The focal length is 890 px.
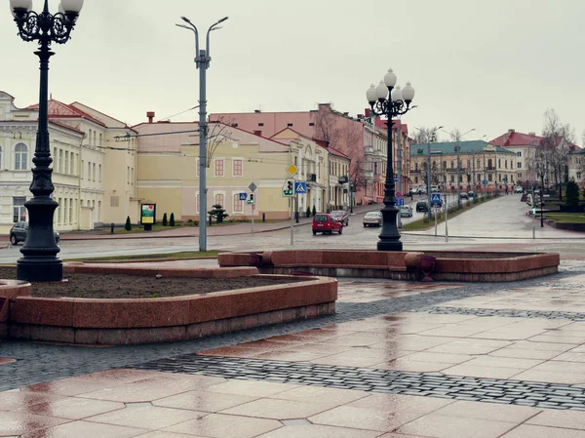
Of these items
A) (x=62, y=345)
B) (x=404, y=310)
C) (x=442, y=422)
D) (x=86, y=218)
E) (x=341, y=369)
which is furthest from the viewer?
(x=86, y=218)

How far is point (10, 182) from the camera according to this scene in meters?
65.3

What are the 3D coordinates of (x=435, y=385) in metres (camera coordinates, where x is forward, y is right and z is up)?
(8.52, 1.37, -1.60)

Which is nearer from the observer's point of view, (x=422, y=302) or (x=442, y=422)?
(x=442, y=422)

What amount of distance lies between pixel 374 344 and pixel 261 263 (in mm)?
12614

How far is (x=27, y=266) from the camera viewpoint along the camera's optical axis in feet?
50.2

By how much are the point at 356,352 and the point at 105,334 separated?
3.22m

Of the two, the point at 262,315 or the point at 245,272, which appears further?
the point at 245,272

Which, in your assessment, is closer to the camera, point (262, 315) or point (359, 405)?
point (359, 405)

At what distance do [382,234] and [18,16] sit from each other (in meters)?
13.3

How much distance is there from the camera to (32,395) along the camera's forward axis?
8.12 metres

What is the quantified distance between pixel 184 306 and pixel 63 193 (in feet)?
199

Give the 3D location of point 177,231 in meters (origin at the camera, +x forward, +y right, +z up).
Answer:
(68.88, -8.87, -0.98)

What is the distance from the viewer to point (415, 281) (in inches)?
882

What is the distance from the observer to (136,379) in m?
8.91

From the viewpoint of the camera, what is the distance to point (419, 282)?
2209 cm

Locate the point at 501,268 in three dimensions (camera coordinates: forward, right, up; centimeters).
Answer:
(2217, 521, -124)

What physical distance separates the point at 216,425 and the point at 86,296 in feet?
21.4

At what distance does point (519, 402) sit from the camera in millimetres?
7707

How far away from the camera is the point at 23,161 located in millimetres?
65812

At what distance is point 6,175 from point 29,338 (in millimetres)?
56638

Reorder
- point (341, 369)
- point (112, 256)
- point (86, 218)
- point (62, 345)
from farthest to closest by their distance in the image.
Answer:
point (86, 218), point (112, 256), point (62, 345), point (341, 369)

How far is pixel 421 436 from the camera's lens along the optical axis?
6.52m
